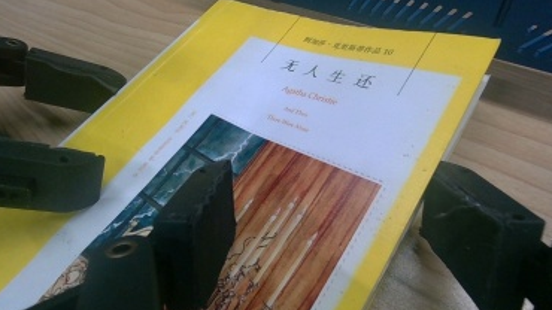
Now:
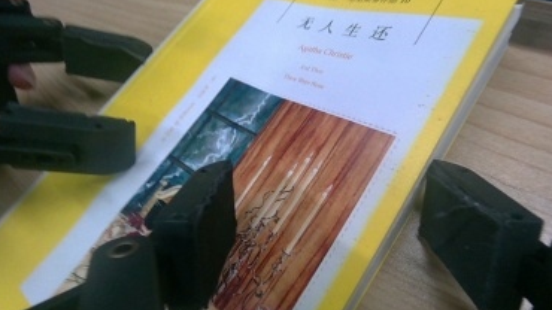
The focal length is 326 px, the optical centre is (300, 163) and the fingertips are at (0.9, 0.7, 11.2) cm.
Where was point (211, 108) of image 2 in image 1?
[189, 144]
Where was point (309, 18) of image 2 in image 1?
[294, 61]
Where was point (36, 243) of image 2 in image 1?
out of view
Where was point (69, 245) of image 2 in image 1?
[19, 290]
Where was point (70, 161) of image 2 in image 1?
[25, 196]
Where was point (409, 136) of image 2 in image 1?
[395, 185]
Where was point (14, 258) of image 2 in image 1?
out of view
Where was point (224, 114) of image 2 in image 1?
[203, 151]
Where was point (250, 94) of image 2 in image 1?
[232, 132]
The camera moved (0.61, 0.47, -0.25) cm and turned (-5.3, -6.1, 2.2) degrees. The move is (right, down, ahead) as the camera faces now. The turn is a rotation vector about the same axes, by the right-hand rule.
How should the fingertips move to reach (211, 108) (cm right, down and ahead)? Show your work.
Same point in image 1: (189, 144)
Lens distortion: small
With the camera's turn undone = (189, 144) rotated by (5.3, 6.1, -2.2) degrees = (225, 118)
Shift in x = 225 - 211 = 14 px
Pixels from centre = 225 - 300 = -75 px
Depth = (focal length × move right - pixels from centre × move ahead) / shift = (326 × 0.61 - (-75) × (-0.25)) / 14 = (198.86 - 18.75) / 14 = 180.11 / 14 = 12.9 cm
Right of the camera = (x - centre x) × depth / focal length = (211 - 300) × 12.9 / 326 = -3.5 cm
Down from the camera = (y - centre y) × depth / focal length = (108 - 163) × 12.9 / 326 = -2.2 cm
Offset = (right, down, depth) - fingertips = (-3.5, -2.2, 12.9) - (0.9, 0.7, 11.2) = (-4.4, -2.9, 1.7) cm
Between the fingers? no
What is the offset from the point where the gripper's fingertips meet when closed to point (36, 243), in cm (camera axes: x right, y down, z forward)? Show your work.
Same point in image 1: out of view, so can't triangulate
Depth by eye ≈ 12.9 cm
Right of the camera ≈ -10.6 cm
Down from the camera ≈ 3.2 cm
Offset = (right, down, depth) - fingertips = (-10.6, 3.2, 12.9) - (0.9, 0.7, 11.2) = (-11.5, 2.5, 1.7) cm
Between the fingers? no
